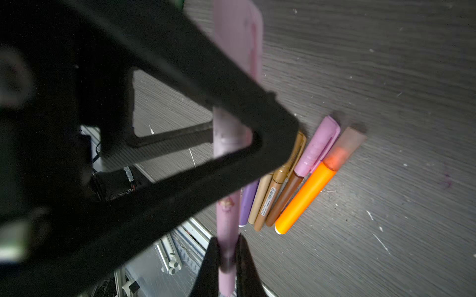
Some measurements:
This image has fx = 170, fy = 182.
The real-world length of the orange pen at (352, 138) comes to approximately 13 centimeters.
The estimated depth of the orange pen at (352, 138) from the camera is 13 centimeters.
